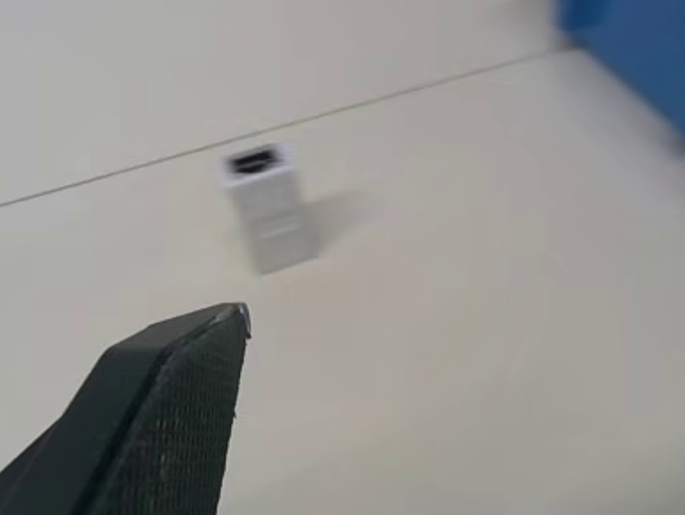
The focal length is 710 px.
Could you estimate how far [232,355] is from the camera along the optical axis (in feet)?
0.32

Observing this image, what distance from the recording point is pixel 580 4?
29.1 cm

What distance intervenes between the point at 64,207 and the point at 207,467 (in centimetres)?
20.0

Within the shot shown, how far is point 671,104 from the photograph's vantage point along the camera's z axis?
9.72 inches

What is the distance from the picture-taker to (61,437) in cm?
6.8

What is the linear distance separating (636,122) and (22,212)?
230mm

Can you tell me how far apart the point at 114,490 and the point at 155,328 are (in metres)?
0.03

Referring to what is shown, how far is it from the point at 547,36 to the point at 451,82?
0.06m

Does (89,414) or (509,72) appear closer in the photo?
(89,414)

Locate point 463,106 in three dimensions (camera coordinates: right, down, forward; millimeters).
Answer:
(49, -62, 283)

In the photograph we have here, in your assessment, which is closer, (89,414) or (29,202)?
(89,414)

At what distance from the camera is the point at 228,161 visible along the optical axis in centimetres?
21.4

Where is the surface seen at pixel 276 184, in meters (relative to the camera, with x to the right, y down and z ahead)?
(-0.019, -0.021, 0.210)

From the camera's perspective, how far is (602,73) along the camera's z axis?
291 mm

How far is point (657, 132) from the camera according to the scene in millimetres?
255

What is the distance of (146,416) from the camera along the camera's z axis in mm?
71

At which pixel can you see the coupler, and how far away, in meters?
(267, 202), 0.212 meters
